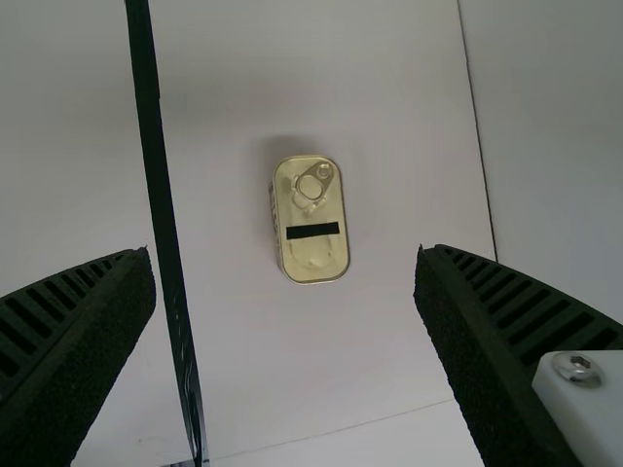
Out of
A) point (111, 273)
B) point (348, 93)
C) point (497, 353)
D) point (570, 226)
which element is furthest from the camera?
point (348, 93)

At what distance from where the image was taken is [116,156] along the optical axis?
0.318 metres

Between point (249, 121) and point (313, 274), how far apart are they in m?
0.151

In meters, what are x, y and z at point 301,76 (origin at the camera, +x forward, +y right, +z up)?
(0.353, -0.010, 0.145)

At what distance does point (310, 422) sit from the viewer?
341 millimetres

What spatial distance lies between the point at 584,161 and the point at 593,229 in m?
0.053

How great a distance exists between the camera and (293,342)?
0.341 metres

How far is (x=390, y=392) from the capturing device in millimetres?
358

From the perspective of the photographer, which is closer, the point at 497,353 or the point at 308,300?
the point at 497,353

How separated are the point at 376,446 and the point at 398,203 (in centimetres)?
22.8

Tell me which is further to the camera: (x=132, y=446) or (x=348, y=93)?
(x=348, y=93)

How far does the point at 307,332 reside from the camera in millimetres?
344

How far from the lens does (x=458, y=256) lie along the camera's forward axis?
0.106 meters

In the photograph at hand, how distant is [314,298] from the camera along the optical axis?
13.65 inches

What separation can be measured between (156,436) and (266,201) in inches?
8.57

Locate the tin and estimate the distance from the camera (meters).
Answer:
(311, 219), 0.304 meters

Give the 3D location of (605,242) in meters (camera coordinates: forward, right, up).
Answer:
(0.282, 0.219, -0.007)

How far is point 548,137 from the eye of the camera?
317mm
